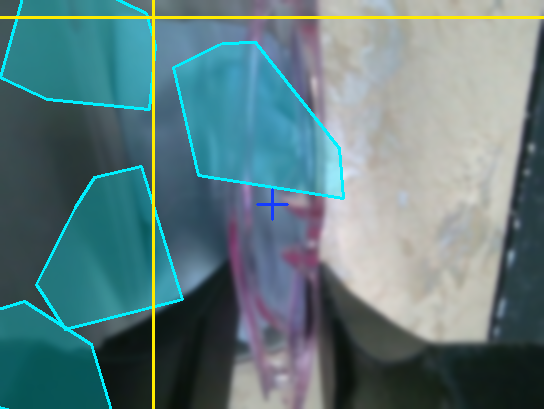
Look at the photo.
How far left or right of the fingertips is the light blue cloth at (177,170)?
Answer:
left: 3.3 centimeters
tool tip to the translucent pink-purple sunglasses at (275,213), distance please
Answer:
approx. 2.3 centimeters
